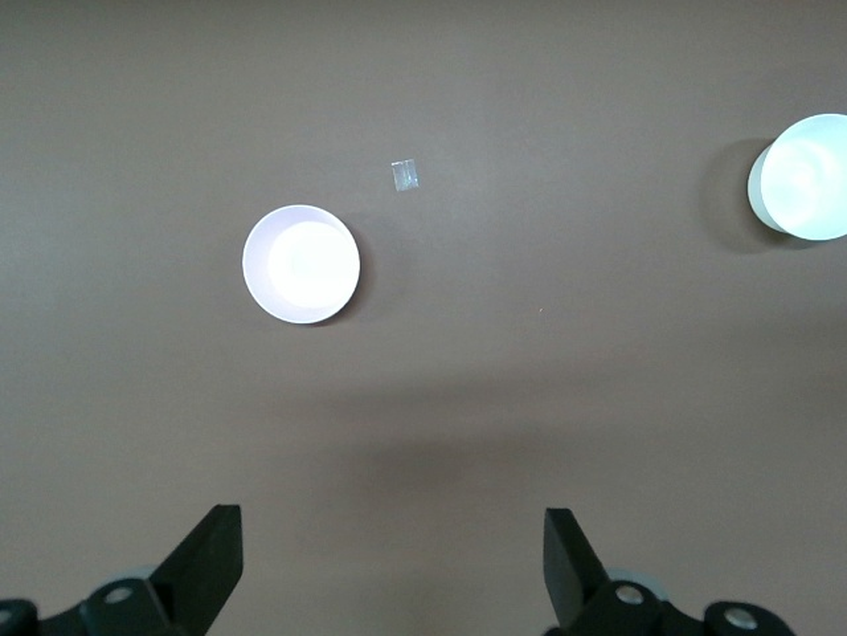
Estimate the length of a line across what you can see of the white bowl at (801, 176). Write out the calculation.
Physical span ≈ 11.1 cm
Edges: (796, 122), (796, 237)
Span in pixels = 237 - 122 = 115 px
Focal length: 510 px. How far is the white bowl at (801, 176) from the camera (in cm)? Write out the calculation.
Distance from the camera = focal length * physical span / span in pixels = 510 * 11.1 / 115 = 49.2 cm
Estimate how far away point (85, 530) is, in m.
0.60
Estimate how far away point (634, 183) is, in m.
0.53
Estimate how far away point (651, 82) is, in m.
0.52
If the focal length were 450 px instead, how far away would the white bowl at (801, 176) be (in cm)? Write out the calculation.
Distance from the camera = focal length * physical span / span in pixels = 450 * 11.1 / 115 = 43.4 cm
